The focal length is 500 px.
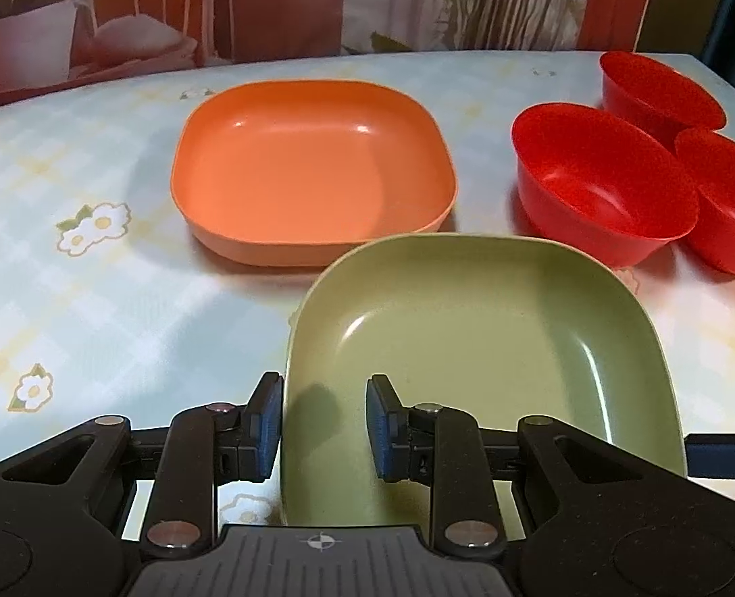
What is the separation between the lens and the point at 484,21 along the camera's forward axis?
0.49 meters

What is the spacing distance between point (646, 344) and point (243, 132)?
256 mm

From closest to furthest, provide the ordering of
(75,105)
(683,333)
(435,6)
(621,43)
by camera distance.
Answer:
1. (683,333)
2. (75,105)
3. (435,6)
4. (621,43)

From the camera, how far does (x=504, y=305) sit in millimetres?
207

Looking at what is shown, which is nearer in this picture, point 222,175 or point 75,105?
point 222,175

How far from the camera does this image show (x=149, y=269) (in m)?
0.24

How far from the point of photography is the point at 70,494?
0.06 meters

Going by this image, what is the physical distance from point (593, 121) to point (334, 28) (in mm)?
301

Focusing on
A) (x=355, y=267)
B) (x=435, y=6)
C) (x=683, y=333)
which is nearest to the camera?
(x=355, y=267)

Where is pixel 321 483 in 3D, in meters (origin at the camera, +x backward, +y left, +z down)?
(-0.152, 0.014, 0.059)

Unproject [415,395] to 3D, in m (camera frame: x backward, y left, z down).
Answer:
(-0.182, -0.018, 0.035)

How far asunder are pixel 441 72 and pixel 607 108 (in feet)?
0.47

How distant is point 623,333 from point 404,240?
9.8 centimetres

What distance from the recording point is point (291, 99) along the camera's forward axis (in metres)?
0.30

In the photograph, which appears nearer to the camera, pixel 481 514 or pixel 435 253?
pixel 481 514

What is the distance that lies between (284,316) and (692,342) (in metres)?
0.23

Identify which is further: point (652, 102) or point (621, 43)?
point (621, 43)

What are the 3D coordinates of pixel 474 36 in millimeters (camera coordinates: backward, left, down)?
(-502, -125, -289)

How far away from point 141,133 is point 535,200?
25.9cm

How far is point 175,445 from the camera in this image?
84 millimetres

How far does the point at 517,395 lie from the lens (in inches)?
7.38

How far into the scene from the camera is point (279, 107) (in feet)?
1.00

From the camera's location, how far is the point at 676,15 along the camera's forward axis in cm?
53.4
